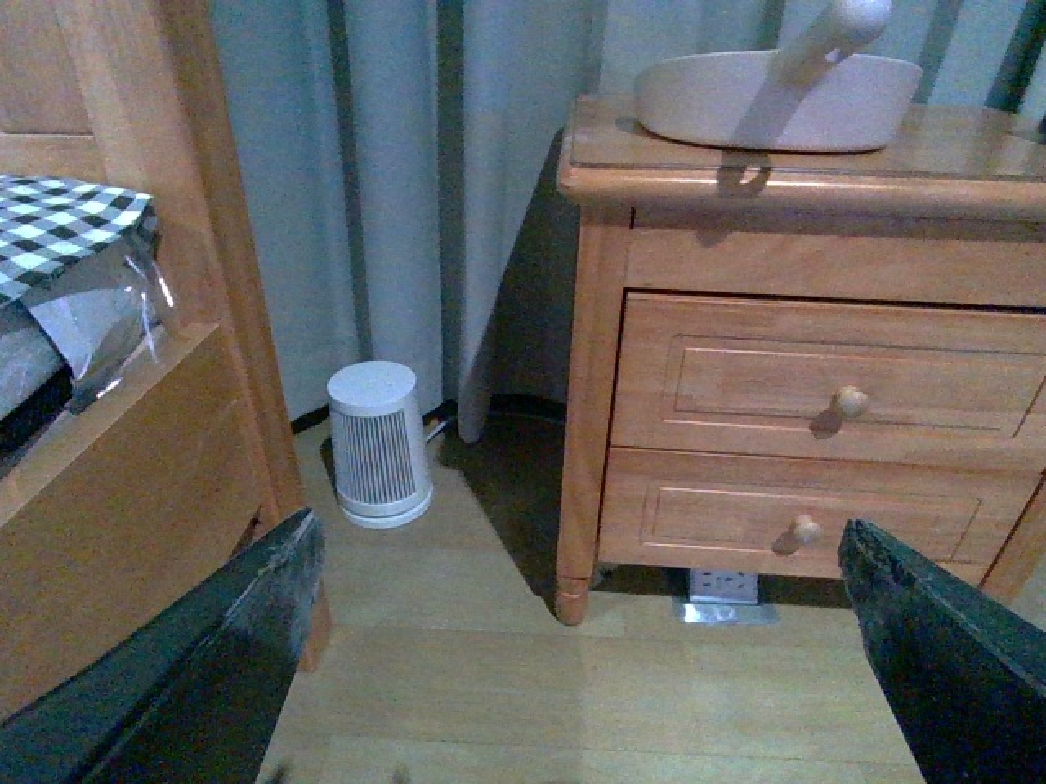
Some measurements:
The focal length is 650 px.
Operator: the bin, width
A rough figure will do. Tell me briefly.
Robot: Maybe 0.12 metres.
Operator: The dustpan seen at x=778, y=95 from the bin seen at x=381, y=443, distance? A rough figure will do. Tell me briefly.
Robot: Estimated: 0.57 metres.
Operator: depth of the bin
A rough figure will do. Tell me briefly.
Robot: Roughly 0.81 metres from the viewpoint.
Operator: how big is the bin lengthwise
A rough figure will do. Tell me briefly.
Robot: My estimate is 0.22 metres.
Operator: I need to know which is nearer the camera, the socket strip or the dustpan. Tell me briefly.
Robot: Should be the dustpan.
